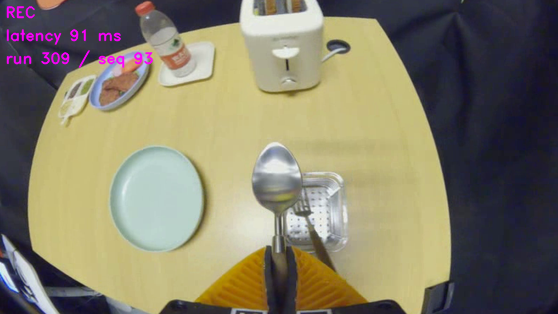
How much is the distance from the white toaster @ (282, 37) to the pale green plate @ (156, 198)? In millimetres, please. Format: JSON {"result_mm": 363}
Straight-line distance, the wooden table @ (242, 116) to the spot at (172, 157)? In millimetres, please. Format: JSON {"result_mm": 156}
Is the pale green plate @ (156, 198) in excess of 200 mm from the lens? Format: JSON {"result": true}
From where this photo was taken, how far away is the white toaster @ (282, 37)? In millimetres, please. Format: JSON {"result_mm": 269}
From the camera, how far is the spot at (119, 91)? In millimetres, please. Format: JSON {"result_mm": 446}
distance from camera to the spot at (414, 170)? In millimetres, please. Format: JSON {"result_mm": 343}
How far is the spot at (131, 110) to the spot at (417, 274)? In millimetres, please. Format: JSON {"result_mm": 697}
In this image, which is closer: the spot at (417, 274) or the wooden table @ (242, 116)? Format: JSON {"result": "spot at (417, 274)"}
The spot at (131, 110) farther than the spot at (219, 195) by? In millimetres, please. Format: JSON {"result_mm": 84}
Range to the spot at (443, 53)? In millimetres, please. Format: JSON {"result_mm": 583}
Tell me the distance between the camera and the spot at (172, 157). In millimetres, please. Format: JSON {"result_mm": 372}
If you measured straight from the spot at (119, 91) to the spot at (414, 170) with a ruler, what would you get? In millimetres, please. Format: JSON {"result_mm": 681}
